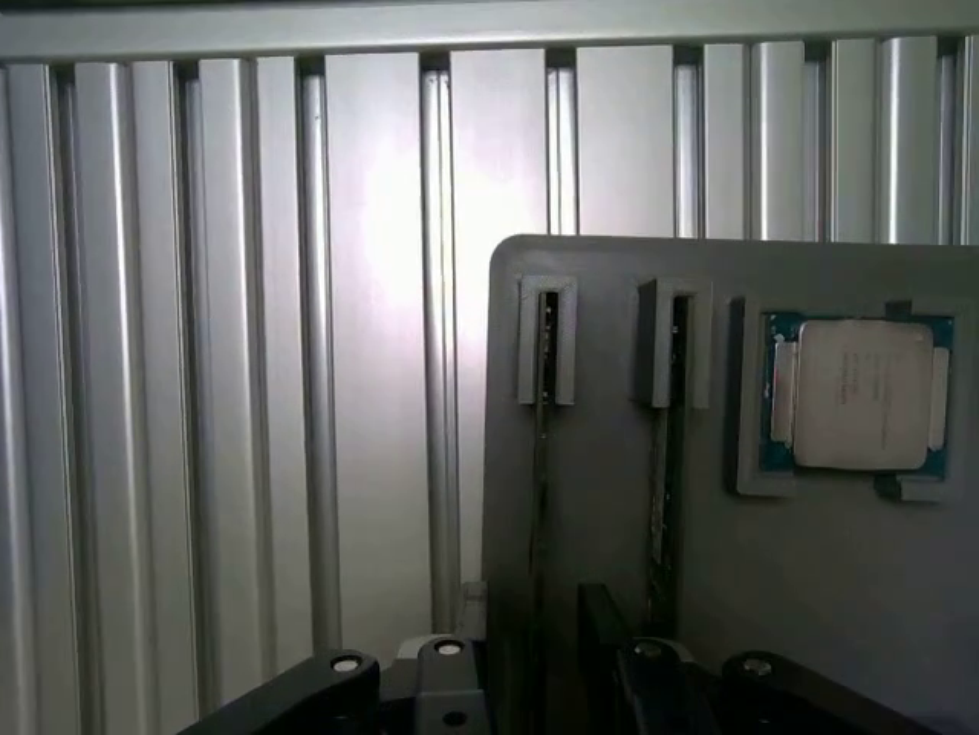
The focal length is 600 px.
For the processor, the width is 0.05 m.
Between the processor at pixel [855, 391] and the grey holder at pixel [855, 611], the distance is 0.07 m.
